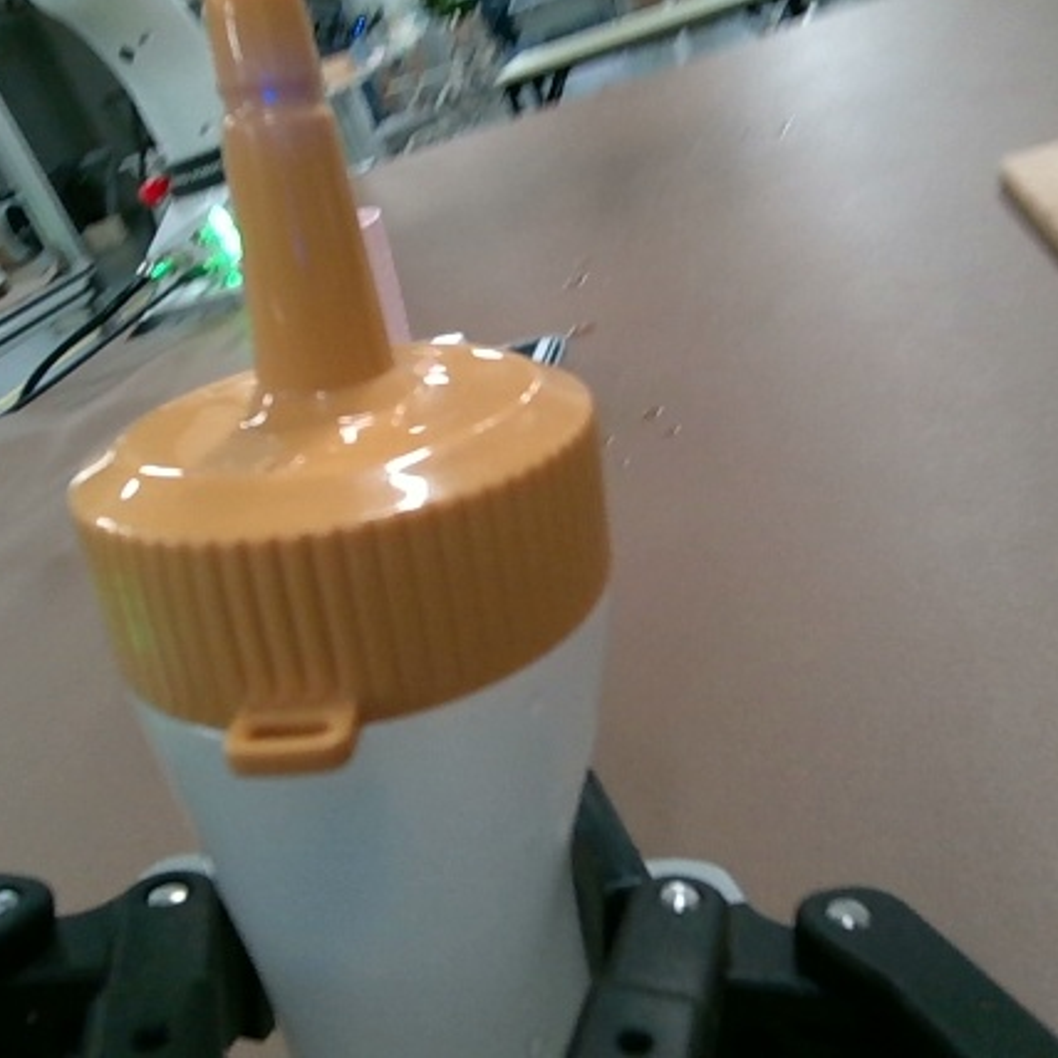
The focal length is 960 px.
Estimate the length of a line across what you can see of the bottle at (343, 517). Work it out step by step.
True span: about 4.6 cm
Opposite edges: (75, 517), (605, 517)
Span in pixels = 605 - 75 = 530 px
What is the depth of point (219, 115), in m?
1.009
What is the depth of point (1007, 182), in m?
0.540
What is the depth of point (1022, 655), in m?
0.251
